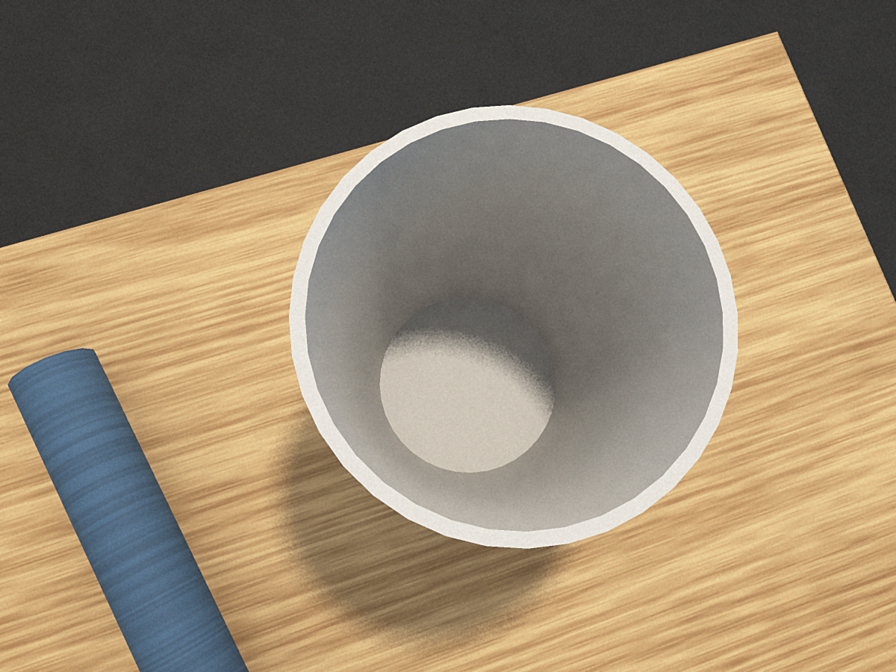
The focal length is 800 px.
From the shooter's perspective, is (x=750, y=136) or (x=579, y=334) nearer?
(x=579, y=334)

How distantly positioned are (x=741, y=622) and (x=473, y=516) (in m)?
0.134

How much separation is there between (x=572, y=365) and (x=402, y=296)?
5.4 cm

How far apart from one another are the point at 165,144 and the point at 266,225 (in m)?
1.068

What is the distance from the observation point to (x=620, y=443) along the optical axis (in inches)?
7.26

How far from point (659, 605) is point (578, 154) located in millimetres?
148

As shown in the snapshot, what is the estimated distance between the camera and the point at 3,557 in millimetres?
235

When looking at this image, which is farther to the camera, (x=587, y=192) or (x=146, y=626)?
(x=146, y=626)

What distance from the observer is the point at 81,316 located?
25.0 centimetres

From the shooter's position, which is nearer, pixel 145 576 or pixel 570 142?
pixel 570 142

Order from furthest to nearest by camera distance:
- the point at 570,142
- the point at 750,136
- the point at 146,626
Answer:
the point at 750,136 → the point at 146,626 → the point at 570,142

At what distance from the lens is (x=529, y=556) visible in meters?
0.246

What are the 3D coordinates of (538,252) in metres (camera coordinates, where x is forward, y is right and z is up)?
(0.216, 0.025, 0.023)

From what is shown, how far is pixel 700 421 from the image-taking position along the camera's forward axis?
154mm

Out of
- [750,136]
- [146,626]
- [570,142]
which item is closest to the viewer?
[570,142]

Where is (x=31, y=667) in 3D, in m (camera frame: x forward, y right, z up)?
(0.230, -0.120, -0.095)

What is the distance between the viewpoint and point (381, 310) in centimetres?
22.3

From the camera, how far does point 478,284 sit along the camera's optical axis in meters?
0.246

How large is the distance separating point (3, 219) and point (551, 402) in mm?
1178

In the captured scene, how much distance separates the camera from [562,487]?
0.605 feet

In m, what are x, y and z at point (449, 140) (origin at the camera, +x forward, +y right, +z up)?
(0.166, 0.000, 0.041)

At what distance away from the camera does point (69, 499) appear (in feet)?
0.713

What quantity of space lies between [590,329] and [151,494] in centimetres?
13.1
